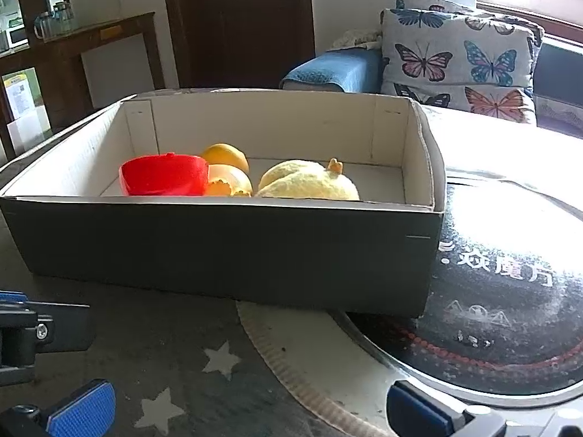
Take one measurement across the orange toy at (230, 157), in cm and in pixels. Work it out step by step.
Physical size ~ 3.4 cm
Endpoints: (204, 150), (247, 162)
Size in the image = sqrt((247 - 204)**2 + (162 - 150)**2) = 45 px
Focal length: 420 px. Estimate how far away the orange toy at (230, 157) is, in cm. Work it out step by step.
Distance = focal length * physical size / size in the image = 420 * 3.4 / 45 = 31.7 cm
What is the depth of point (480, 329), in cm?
21.6
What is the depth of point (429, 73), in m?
1.309
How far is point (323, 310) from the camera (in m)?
0.240
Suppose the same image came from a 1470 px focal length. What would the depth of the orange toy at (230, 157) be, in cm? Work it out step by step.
Distance = focal length * physical size / size in the image = 1470 * 3.4 / 45 = 111.1 cm
